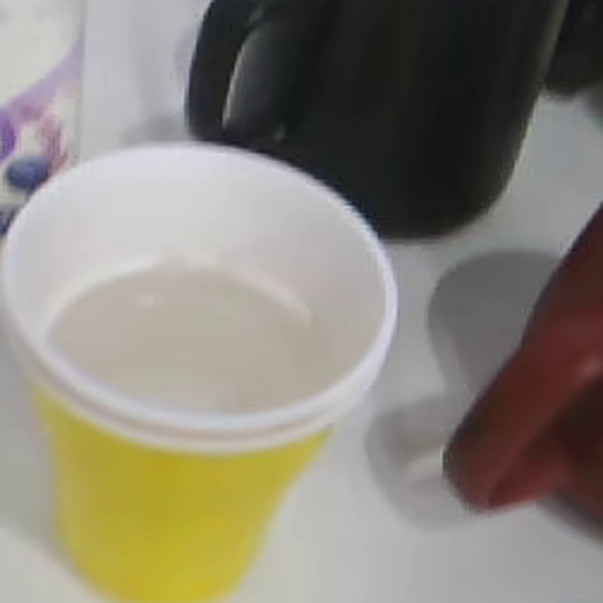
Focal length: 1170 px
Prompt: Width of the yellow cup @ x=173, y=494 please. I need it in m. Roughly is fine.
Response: The yellow cup @ x=173, y=494: about 0.06 meters.

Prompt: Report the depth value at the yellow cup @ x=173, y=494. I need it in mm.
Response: Maybe 210 millimeters.

